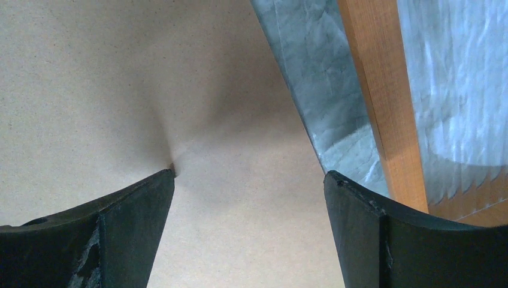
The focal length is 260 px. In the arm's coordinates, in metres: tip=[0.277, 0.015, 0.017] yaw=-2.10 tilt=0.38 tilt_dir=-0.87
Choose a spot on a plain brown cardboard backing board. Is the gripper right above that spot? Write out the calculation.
Plain brown cardboard backing board: at (143, 85)
Going straight down, the gripper lands at: (247, 165)
Gap right in the picture ≈ -0.049 m
Gap up in the picture ≈ 0.052 m
Picture right, in the arm's axes = (cos(yaw), sin(yaw)) = (cos(-2.10), sin(-2.10)) = (-0.505, -0.863)
Picture up, in the arm's axes = (-sin(yaw), cos(yaw)) = (0.863, -0.505)
Move = gap right × picture right + gap up × picture up = -0.049 × (-0.505, -0.863) + 0.052 × (0.863, -0.505) = (0.070, 0.016) m
Target = tip + move = (0.277, 0.015) + (0.070, 0.016) = (0.347, 0.031) m
Length of the move = √(0.070² + 0.016²) = 0.072 m
Lined up (within 0.02 m)? 0.072 ≥ 0.02, so no
